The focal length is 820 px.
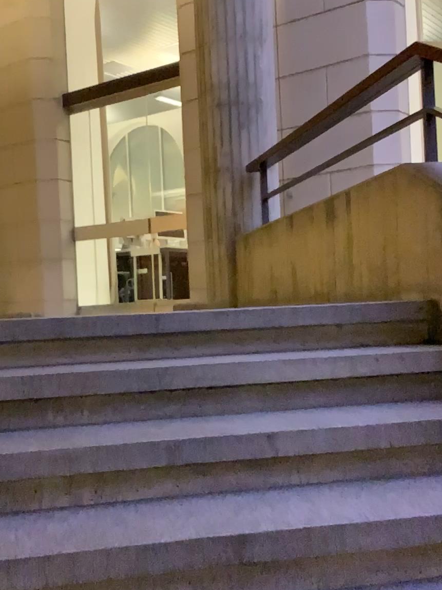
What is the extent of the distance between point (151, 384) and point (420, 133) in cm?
149

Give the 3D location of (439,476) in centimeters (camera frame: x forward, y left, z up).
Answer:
(211, -56, -46)

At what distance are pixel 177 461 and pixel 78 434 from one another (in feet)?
0.88

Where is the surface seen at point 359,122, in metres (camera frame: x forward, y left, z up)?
(3.81, -0.63, 0.79)

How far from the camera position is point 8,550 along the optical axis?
1.62 metres

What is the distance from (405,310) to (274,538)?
1.31 m

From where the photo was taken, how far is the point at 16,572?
63.8 inches

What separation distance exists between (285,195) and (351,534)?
9.82ft

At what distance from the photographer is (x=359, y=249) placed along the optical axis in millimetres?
3504

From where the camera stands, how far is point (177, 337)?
2670mm

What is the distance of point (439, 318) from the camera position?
112 inches

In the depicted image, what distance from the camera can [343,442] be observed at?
211cm

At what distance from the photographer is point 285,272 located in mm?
4424

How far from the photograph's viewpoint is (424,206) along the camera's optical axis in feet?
9.57

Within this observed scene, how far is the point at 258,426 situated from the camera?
2084 mm

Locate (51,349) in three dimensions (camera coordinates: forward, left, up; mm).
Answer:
(2528, 527, -169)
